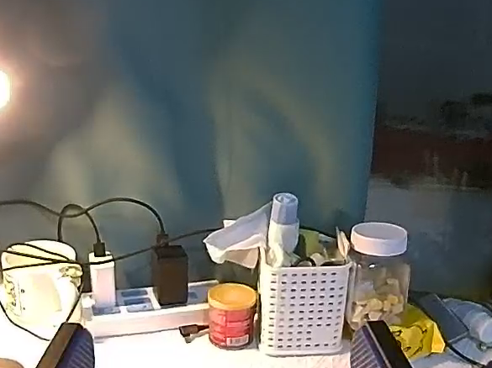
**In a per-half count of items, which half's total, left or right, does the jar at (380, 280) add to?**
right

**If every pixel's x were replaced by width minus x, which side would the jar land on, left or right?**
left

